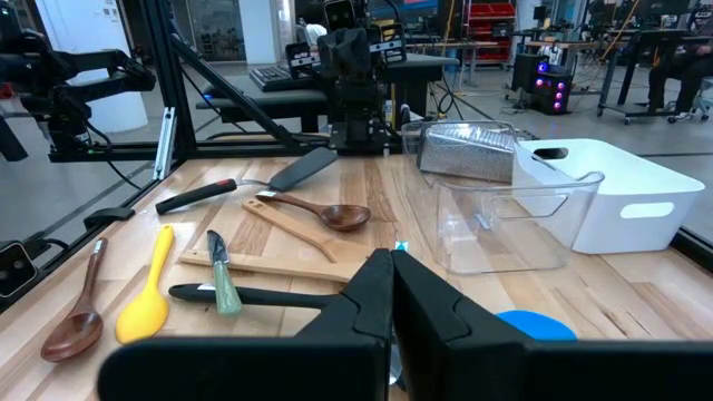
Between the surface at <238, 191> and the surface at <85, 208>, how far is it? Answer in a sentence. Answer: That's roughly 264.2 cm.
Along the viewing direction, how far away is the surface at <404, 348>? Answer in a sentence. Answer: It's roughly 8.4 cm from the lens.
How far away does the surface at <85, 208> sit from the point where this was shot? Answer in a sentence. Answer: The depth is 257.5 cm.
